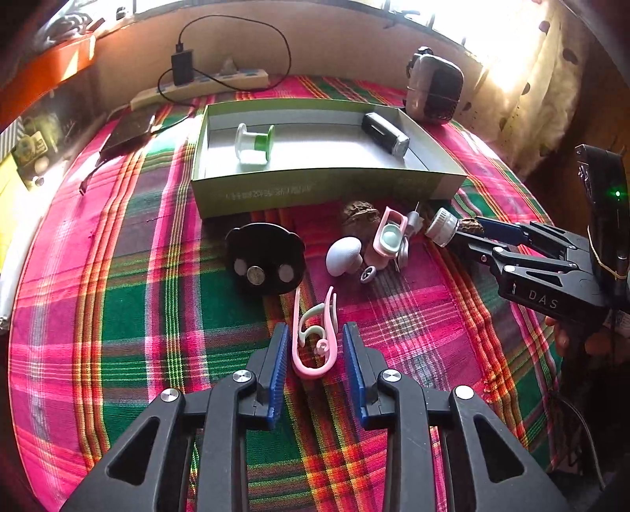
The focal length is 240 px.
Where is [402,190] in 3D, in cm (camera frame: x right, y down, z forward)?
(7.5, -6.6, 19.0)

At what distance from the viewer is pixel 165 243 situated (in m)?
0.15

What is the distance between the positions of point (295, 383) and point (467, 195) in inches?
10.48

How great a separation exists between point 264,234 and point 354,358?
0.250ft

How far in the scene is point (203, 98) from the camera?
11.94 inches

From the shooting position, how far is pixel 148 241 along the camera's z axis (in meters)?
0.15

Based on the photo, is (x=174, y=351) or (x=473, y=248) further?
(x=473, y=248)

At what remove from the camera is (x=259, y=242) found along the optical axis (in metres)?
0.13

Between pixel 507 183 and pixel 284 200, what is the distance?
0.39m

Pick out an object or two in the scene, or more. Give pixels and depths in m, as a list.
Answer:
- black disc (264,258): 0.128 m
- plaid cloth (117,299): 0.121 m

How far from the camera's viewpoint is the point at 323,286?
0.485ft

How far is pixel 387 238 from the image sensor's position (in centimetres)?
14.7

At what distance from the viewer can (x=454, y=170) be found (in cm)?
20.6

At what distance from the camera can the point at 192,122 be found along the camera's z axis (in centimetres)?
24.6

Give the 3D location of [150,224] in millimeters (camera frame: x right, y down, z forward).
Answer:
(-128, -33, 155)

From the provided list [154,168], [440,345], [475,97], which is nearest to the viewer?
[440,345]

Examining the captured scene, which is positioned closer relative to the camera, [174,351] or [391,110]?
[174,351]

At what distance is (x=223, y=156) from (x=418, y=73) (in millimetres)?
333
